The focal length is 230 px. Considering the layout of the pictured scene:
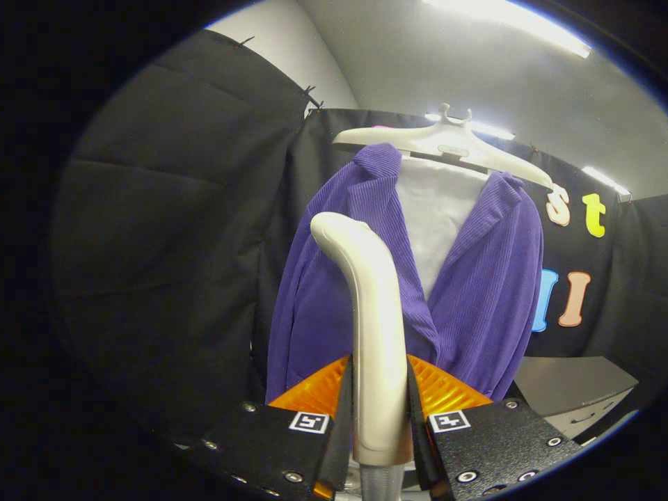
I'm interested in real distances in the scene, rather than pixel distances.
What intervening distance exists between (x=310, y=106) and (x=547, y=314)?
5.394 ft

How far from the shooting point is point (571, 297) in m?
0.555

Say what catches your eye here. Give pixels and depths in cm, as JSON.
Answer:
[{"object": "hanging purple corduroy jacket", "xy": [483, 292], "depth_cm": 22.3}]

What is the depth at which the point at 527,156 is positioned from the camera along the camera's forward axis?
69.0 cm

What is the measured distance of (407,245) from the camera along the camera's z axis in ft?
0.800

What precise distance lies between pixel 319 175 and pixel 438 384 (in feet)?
2.940

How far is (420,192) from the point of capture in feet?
0.912

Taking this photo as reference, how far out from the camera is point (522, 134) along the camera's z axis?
68.74 inches

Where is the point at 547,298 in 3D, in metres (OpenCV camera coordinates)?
(0.855, 0.220, 0.602)

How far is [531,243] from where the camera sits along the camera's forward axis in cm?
22.0

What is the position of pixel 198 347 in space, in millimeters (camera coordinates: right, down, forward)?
(-489, 363, 617)

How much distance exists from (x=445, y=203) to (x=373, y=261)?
196 millimetres

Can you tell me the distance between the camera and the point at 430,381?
8.8 centimetres

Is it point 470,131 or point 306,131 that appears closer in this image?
point 470,131

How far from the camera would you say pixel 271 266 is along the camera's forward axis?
82.9 centimetres

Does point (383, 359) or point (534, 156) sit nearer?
point (383, 359)

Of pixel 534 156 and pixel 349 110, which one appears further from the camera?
pixel 349 110

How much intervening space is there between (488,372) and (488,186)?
0.289 meters
